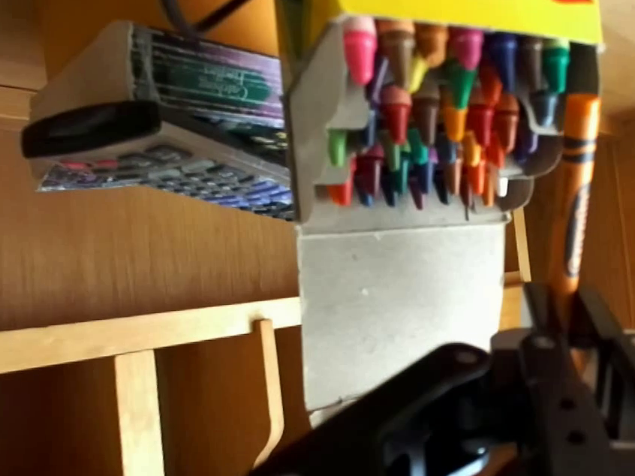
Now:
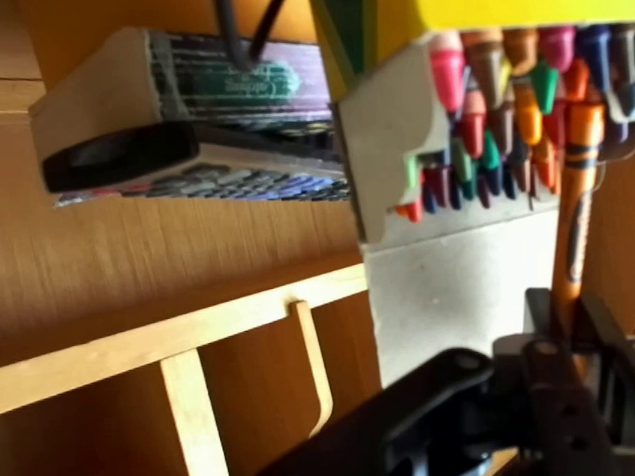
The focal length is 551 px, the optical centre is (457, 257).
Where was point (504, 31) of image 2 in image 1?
[416, 24]
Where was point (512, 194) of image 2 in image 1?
[445, 199]
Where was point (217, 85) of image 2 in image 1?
[191, 80]
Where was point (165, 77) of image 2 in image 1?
[142, 64]
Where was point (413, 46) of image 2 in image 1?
[332, 26]
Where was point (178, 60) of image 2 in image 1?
[157, 52]
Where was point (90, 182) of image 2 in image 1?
[60, 148]
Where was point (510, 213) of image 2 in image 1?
[446, 220]
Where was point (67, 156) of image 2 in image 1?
[47, 126]
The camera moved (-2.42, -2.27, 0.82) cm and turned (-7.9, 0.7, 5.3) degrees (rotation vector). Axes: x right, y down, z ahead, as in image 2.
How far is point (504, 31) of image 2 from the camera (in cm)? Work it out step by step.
In image 1: (416, 24)
Lens distortion: small
Without the rotation = (416, 24) rotated by (7.9, -0.7, -5.3) degrees = (379, -66)
Disparity in x = 379 − 504 = -125 px
Pixels from centre = 379 − 457 = -78 px
Depth = (focal length × move right − pixels from centre × move ahead) ÷ disparity = (551 × (-2.42) − (-78) × 0.82) ÷ (-125) = (-1333.42 − (-63.96)) ÷ (-125) = -1269.46 ÷ (-125) = 10.2 cm
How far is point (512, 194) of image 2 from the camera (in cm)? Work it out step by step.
In image 1: (445, 199)
Lens distortion: small
Without the rotation = (445, 199) rotated by (7.9, -0.7, -5.3) degrees = (429, 122)
Disparity in x = 429 − 512 = -83 px
Pixels from centre = 429 − 457 = -28 px
Depth = (focal length × move right − pixels from centre × move ahead) ÷ disparity = (551 × (-2.42) − (-28) × 0.82) ÷ (-83) = (-1333.42 − (-22.96)) ÷ (-83) = -1310.46 ÷ (-83) = 15.8 cm
